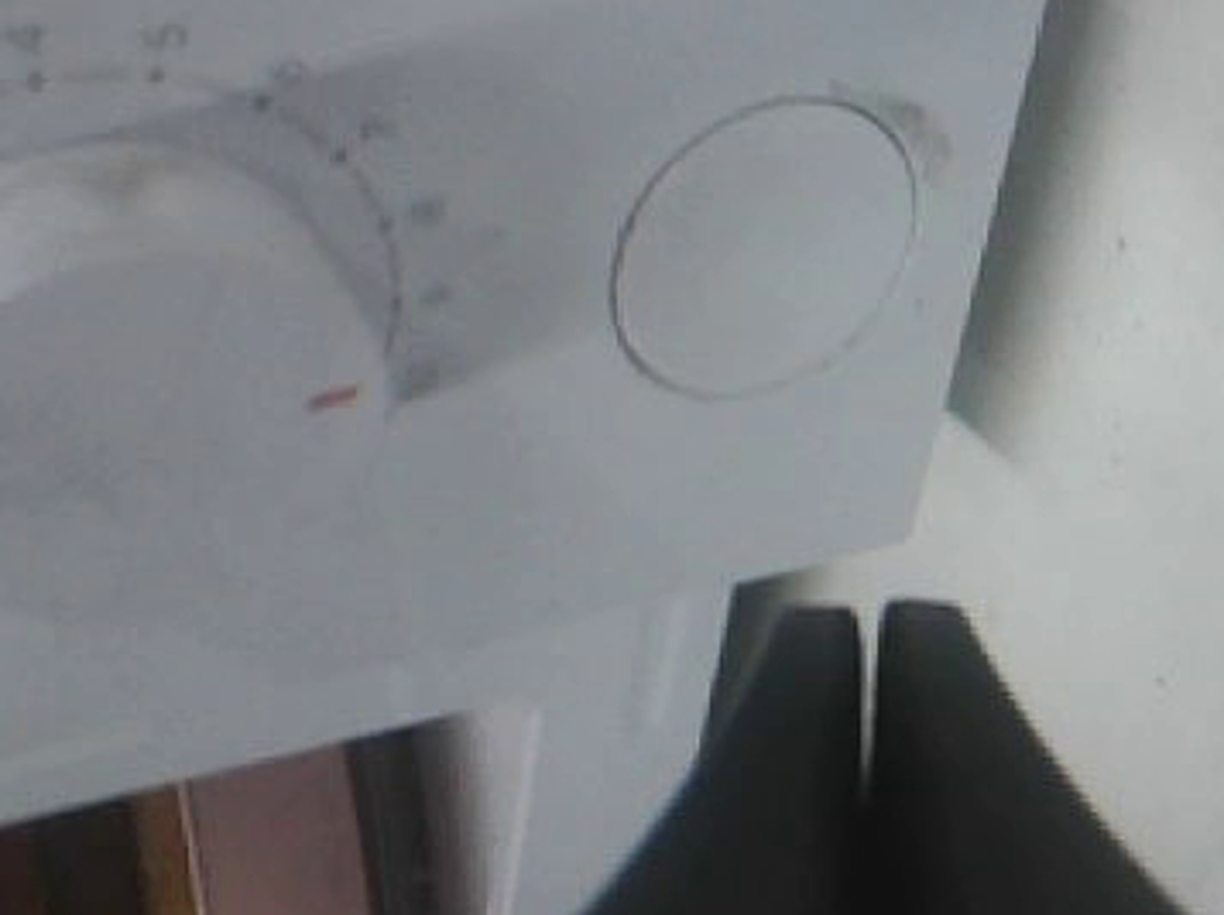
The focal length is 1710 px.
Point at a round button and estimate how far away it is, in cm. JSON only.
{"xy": [766, 241], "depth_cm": 17.7}
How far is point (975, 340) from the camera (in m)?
0.227
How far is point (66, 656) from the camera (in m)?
0.159
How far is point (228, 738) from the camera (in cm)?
17.5
